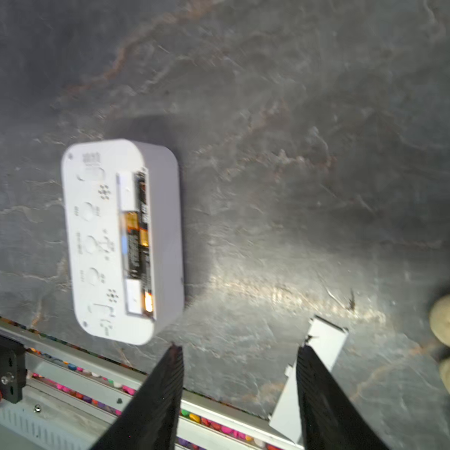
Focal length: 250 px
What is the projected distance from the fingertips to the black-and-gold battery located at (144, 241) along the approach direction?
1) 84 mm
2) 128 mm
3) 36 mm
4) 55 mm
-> 1
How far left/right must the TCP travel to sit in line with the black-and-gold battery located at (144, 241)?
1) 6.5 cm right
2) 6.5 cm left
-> 2
